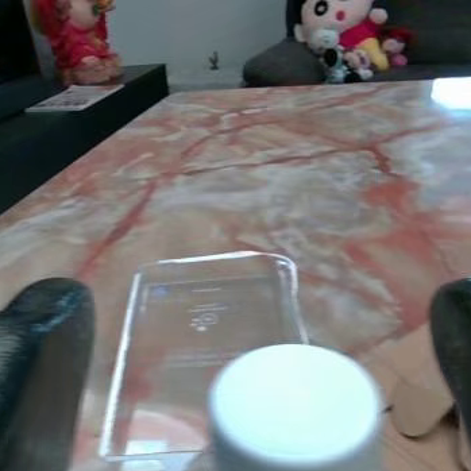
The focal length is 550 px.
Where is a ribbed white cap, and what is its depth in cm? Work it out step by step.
Position in the image: (296, 408)
Edges: (212, 432), (378, 432)
Size in pixels = 378 - 212 = 166 px
True size ~ 2.4 cm
Depth = focal length * true size / size in pixels = 550 * 2.4 / 166 = 8.0 cm
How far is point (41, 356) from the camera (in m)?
0.073
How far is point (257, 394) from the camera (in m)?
0.085
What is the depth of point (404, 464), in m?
0.215
